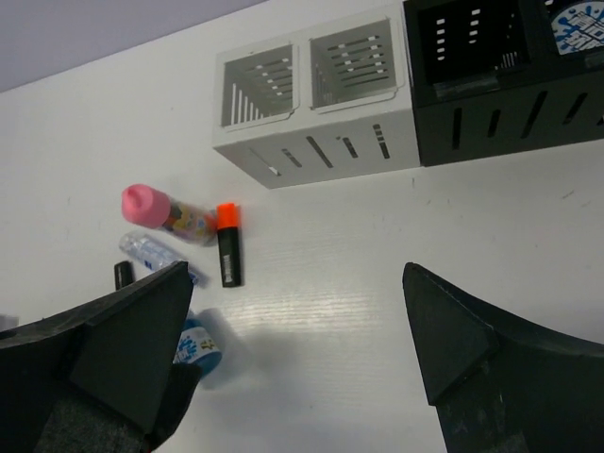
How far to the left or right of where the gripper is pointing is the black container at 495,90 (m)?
The left/right gap between the gripper fingers and the black container at 495,90 measures 0.144 m right.
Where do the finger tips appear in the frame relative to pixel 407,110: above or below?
In the frame, the finger tips are below pixel 407,110.
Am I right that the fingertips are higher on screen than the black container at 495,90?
No.
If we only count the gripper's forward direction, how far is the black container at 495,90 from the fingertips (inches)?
Moving straight along its axis, the tool tip reaches the level of the black container at 495,90 after 6.9 in.
